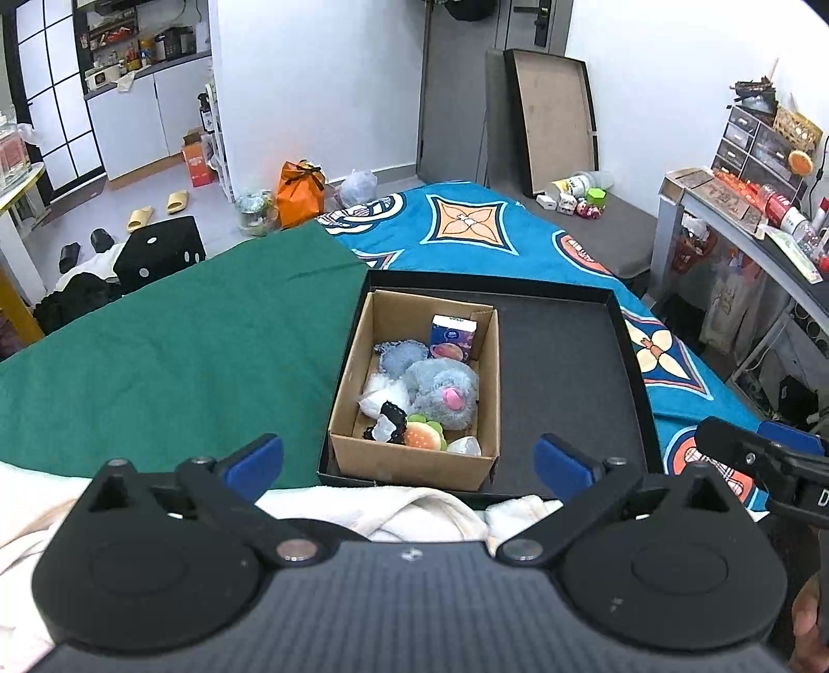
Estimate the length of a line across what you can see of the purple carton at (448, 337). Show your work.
True size ≈ 4.9 cm
Edges: (431, 334), (472, 342)
Size in the image = √((472 − 431)² + (342 − 334)²) = 42 px
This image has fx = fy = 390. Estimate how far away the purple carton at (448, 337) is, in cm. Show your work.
Distance from the camera = focal length × true size ÷ size in the image = 390 × 4.9 ÷ 42 = 45.5 cm
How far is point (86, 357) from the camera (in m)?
0.484
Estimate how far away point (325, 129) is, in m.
1.465
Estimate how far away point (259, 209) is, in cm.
135.0
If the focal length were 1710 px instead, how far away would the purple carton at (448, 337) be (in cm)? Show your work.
Distance from the camera = focal length × true size ÷ size in the image = 1710 × 4.9 ÷ 42 = 199.5 cm
